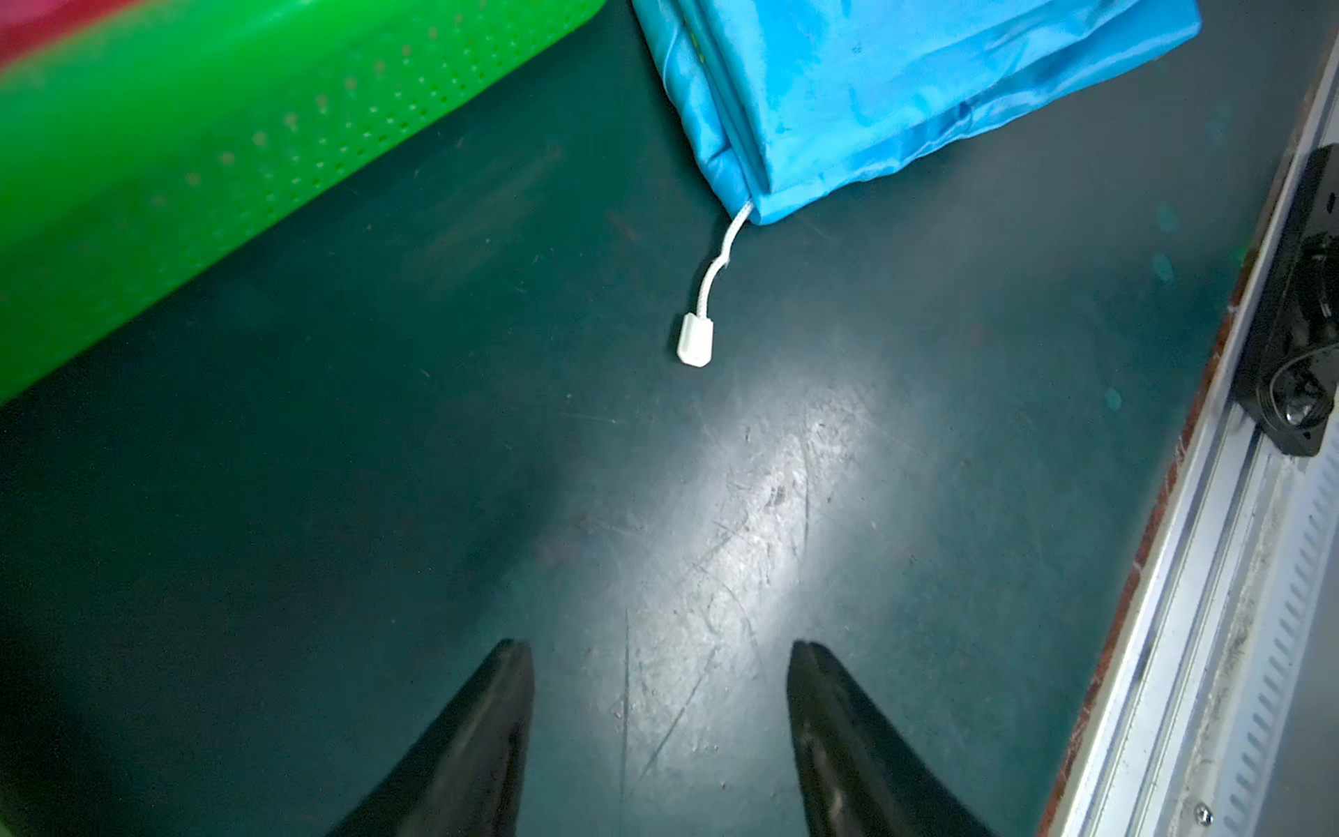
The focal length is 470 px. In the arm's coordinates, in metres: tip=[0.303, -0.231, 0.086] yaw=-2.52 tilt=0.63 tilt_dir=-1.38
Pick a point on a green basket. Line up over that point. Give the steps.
Green basket: pixel (332, 68)
Spot straight below the gripper: (605, 581)
Gap right in the picture ≈ -0.070 m
Gap up in the picture ≈ 0.122 m
Picture right, in the arm's axes = (cos(yaw), sin(yaw)) = (cos(-2.52), sin(-2.52)) = (-0.813, -0.582)
Picture up, in the arm's axes = (-sin(yaw), cos(yaw)) = (0.582, -0.813)
Move = gap right × picture right + gap up × picture up = -0.070 × (-0.813, -0.582) + 0.122 × (0.582, -0.813) = (0.128, -0.058) m
Target = tip + move = (0.303, -0.231) + (0.128, -0.058) = (0.431, -0.289) m
Distance to move = √(0.128² + (-0.058)²) = 0.141 m
Lined up before moving (within 0.02 m)? 0.141 ≥ 0.02, so no
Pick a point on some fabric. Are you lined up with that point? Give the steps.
Fabric: pixel (816, 91)
Spot straight below the gripper: (605, 581)
Gap right in the picture ≈ 0.073 m
Gap up in the picture ≈ 0.167 m
Picture right, in the arm's axes = (cos(yaw), sin(yaw)) = (cos(-2.52), sin(-2.52)) = (-0.813, -0.582)
Picture up, in the arm's axes = (-sin(yaw), cos(yaw)) = (0.582, -0.813)
Move = gap right × picture right + gap up × picture up = 0.073 × (-0.813, -0.582) + 0.167 × (0.582, -0.813) = (0.038, -0.178) m
Target = tip + move = (0.303, -0.231) + (0.038, -0.178) = (0.341, -0.409) m
Distance to move = √(0.038² + (-0.178)²) = 0.182 m
Lined up (within 0.02 m)? 0.182 ≥ 0.02, so no
